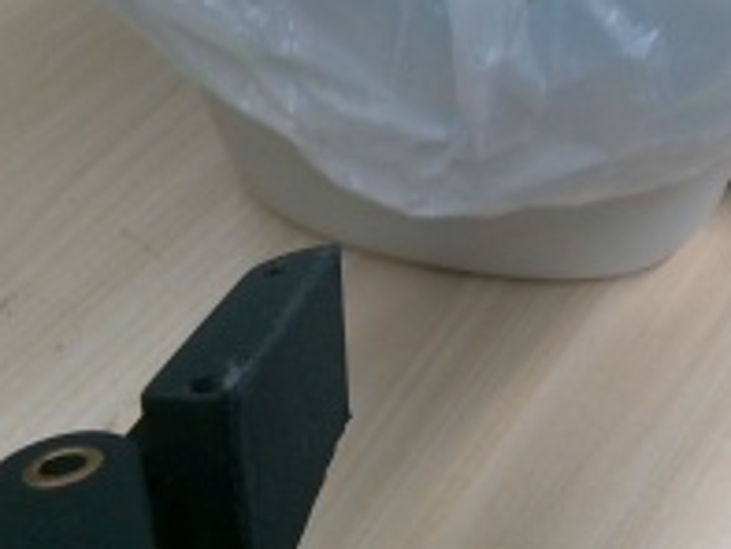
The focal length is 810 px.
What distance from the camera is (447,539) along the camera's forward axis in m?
0.231

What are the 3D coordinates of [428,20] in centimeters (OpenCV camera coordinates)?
(1.1, -4.2, 13.1)

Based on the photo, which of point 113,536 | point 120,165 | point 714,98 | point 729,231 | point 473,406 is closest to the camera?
point 113,536

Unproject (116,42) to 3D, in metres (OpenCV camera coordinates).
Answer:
(-0.098, -0.094, 0.346)

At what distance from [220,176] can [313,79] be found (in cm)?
16.3

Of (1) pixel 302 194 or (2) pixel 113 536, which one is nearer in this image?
(2) pixel 113 536

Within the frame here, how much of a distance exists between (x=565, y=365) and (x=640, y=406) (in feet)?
0.088

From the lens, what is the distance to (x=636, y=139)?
0.144 meters

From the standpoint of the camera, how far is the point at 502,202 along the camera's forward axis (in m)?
0.161

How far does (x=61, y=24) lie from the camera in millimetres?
354

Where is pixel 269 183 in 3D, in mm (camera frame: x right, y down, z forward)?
(-30, -30, 274)

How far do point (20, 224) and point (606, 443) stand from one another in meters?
0.211

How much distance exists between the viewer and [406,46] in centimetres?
13.6

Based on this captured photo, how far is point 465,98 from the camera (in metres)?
0.136

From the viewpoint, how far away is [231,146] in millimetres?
272

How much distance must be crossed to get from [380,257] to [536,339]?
0.061 meters

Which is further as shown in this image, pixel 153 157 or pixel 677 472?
pixel 153 157

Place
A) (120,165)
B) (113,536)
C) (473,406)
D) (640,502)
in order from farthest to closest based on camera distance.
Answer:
(120,165) → (473,406) → (640,502) → (113,536)

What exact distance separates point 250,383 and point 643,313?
213 mm

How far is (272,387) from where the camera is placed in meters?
0.080

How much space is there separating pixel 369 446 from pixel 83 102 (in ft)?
0.589

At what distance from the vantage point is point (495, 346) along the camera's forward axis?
0.851 ft

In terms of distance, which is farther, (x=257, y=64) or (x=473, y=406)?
(x=473, y=406)
